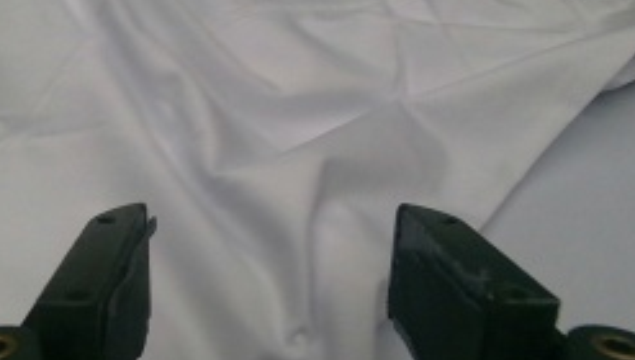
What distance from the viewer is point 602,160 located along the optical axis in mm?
240

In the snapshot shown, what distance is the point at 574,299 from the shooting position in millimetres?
194

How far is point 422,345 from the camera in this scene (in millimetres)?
91

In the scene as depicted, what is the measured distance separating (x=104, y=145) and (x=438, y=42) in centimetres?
16.2

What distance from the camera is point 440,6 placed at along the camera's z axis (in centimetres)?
29.5

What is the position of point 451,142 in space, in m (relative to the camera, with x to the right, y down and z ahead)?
(0.051, -0.014, 0.231)

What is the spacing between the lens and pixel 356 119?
22.7 cm

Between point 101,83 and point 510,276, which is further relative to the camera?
point 101,83

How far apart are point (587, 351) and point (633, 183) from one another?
187mm

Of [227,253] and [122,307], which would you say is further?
[227,253]

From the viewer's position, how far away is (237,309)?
0.546 feet

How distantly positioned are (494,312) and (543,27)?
0.254m

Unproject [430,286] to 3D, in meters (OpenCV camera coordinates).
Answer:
(0.017, 0.016, 0.089)

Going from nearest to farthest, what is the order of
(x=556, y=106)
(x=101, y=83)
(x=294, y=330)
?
(x=294, y=330), (x=101, y=83), (x=556, y=106)

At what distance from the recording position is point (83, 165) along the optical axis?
190mm

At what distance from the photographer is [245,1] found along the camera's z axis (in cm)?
27.4

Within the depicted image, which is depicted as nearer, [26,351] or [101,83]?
[26,351]

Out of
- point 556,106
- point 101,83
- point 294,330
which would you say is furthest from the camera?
point 556,106

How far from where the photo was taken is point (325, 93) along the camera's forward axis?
238 millimetres

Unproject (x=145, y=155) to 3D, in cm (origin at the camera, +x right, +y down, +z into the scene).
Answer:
(-6.3, -0.9, 19.8)

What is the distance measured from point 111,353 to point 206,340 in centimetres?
9.3

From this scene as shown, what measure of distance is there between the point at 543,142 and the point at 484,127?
0.023 metres

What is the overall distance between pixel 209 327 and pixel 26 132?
103mm
